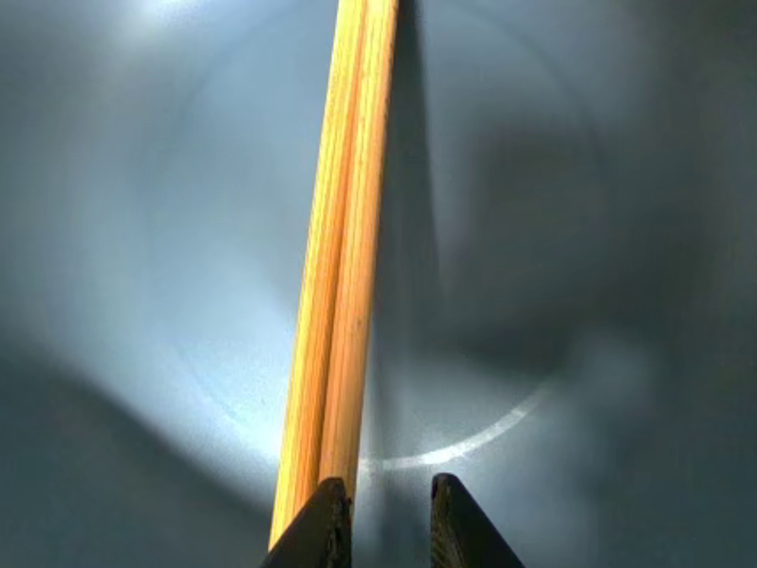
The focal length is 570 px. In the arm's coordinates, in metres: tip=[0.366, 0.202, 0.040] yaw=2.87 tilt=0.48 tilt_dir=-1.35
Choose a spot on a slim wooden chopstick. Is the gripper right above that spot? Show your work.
Slim wooden chopstick: at (330, 194)
Where the gripper would land: (423, 457)
Offset right in the picture: about -0.012 m
Offset up in the picture: about 0.058 m
Picture right, in the arm's axes = (cos(yaw), sin(yaw)) = (cos(2.87), sin(2.87)) = (-0.963, 0.268)
Picture up, in the arm's axes = (-sin(yaw), cos(yaw)) = (-0.268, -0.963)
Move = offset right * picture right + offset up * picture up = -0.012 * (-0.963, 0.268) + 0.058 * (-0.268, -0.963) = (-0.004, -0.059) m
Goal = tip + move = (0.366, 0.202) + (-0.004, -0.059) = (0.362, 0.143) m
Distance to move = sqrt((-0.004)^2 + (-0.059)^2) = 0.059 m
Lined up (within 0.02 m)? 0.059 >= 0.02, so no
